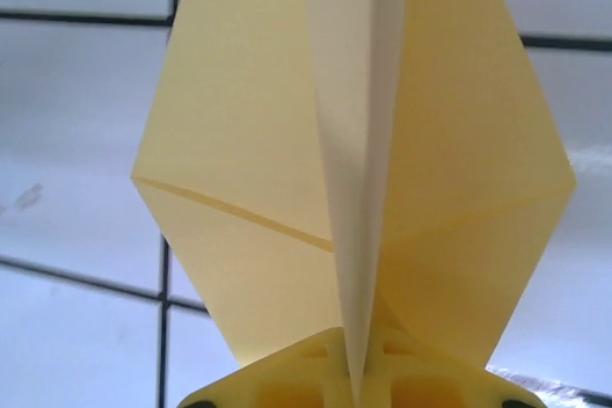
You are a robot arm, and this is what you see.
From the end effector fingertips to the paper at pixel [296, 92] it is 0.05 meters.
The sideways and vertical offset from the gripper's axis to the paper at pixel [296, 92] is 0.01 meters left and 0.05 meters up.
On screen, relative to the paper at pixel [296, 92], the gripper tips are lower.
